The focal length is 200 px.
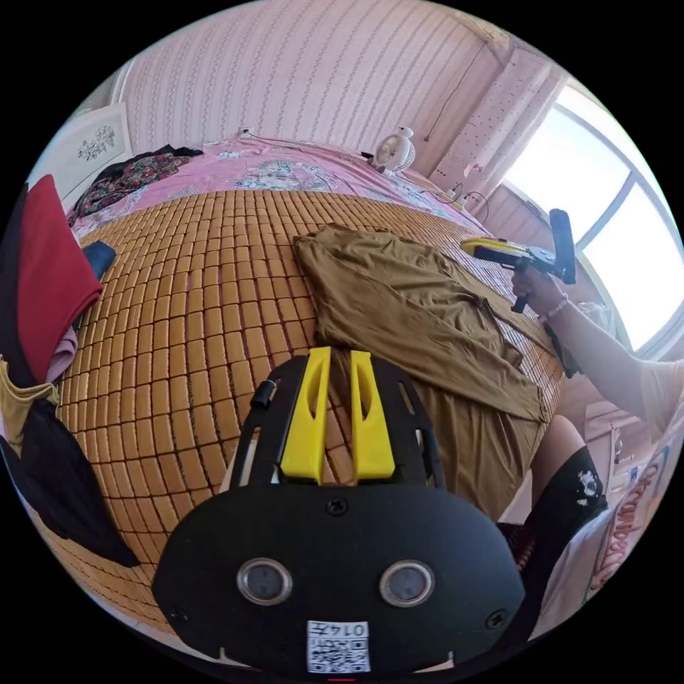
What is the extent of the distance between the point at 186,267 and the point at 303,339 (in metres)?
0.194

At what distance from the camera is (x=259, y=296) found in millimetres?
222

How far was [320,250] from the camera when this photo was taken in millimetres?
298

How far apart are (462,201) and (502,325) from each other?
37.37 inches

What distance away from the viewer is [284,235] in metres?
0.293

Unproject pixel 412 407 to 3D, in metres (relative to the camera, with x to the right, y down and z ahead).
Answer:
(0.030, 0.025, 0.084)

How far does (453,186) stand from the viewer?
1.175m

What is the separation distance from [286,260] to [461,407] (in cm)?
31.5

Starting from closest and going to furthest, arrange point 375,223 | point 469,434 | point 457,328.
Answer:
1. point 469,434
2. point 457,328
3. point 375,223

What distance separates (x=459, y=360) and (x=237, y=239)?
381 mm

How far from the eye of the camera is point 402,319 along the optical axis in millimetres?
276

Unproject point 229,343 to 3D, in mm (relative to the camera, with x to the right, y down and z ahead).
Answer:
(-118, -6, 187)

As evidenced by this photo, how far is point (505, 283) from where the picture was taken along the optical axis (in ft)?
1.794

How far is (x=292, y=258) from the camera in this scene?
10.70 inches

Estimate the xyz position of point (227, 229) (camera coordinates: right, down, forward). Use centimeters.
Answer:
(-19.2, -19.7, 26.3)

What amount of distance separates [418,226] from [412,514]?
62.4 centimetres

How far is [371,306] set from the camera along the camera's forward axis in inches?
10.69

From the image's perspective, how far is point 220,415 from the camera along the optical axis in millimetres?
153

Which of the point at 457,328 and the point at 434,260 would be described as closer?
the point at 457,328

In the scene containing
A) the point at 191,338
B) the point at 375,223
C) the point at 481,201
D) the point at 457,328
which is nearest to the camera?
the point at 191,338

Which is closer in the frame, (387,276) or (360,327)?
(360,327)

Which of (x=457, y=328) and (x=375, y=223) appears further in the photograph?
(x=375, y=223)

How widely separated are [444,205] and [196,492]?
1.256 meters
